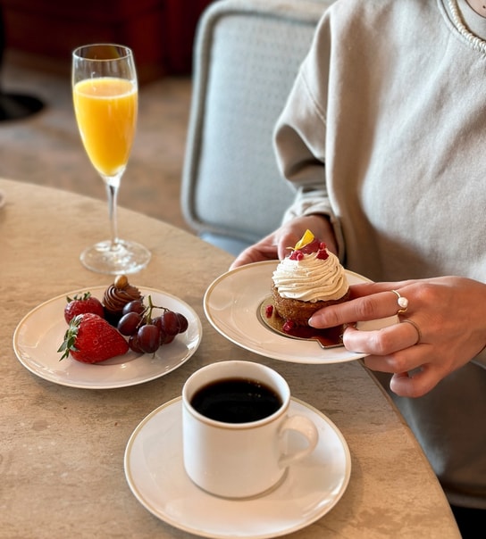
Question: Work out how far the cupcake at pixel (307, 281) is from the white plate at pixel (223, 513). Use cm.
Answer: 24.1 cm

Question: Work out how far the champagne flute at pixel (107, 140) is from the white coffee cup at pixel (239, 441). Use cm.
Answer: 46.5 cm

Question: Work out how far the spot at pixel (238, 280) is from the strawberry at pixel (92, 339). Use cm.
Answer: 15.4 cm

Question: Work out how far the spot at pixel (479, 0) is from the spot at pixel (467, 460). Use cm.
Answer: 40.9 cm

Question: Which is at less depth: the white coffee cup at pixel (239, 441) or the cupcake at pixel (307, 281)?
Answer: The white coffee cup is nearer the lens.

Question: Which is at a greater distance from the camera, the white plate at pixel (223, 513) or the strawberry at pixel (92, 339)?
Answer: It's the strawberry.

